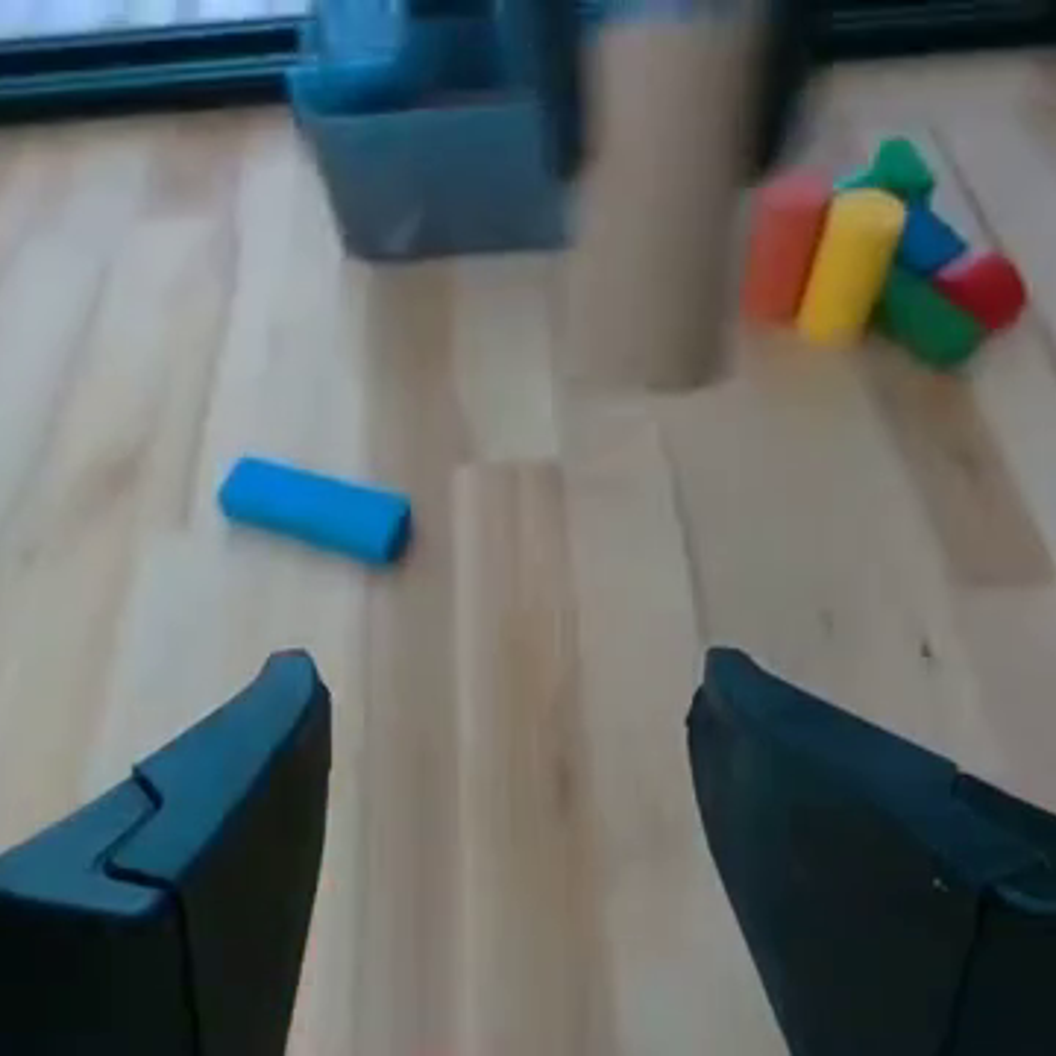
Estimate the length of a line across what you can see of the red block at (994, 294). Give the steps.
Physical size ≈ 3.5 cm
Edges: (961, 261), (1017, 317)
Size in the image = sqrt((1017 - 961)^2 + (317 - 261)^2) = 79 px
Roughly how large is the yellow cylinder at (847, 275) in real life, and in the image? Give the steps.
Physical size ≈ 6.7 cm
Edges: (824, 345), (875, 192)
Size in the image = sqrt((875 - 824)^2 + (345 - 192)^2) = 161 px
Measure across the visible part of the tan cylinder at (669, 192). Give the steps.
Physical size ≈ 2.6 cm
Edges: (583, 184), (738, 200)
Size in the image = sqrt((738 - 583)^2 + (200 - 184)^2) = 156 px
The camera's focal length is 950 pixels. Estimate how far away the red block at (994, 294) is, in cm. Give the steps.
Depth = focal length * physical size / size in the image = 950 * 3.5 / 79 = 42.1 cm
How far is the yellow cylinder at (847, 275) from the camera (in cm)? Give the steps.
Depth = focal length * physical size / size in the image = 950 * 6.7 / 161 = 39.5 cm
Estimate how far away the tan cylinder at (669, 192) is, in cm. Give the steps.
Depth = focal length * physical size / size in the image = 950 * 2.6 / 156 = 15.8 cm
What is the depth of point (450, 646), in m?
0.348
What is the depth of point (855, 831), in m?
0.071
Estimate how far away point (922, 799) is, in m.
0.069
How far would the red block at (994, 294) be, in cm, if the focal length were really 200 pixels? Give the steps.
Depth = focal length * physical size / size in the image = 200 * 3.5 / 79 = 8.9 cm
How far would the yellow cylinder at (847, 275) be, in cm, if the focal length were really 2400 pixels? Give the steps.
Depth = focal length * physical size / size in the image = 2400 * 6.7 / 161 = 99.9 cm
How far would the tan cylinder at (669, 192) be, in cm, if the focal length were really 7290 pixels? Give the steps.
Depth = focal length * physical size / size in the image = 7290 * 2.6 / 156 = 121.5 cm
